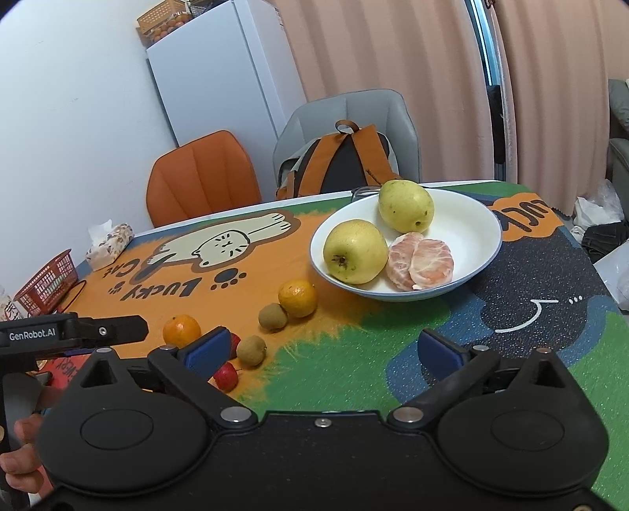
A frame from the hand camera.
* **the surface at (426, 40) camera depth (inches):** 42
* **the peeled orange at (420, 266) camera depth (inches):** 10
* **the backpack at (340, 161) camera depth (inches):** 29
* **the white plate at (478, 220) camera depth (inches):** 12
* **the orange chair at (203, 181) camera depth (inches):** 44
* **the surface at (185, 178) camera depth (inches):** 43
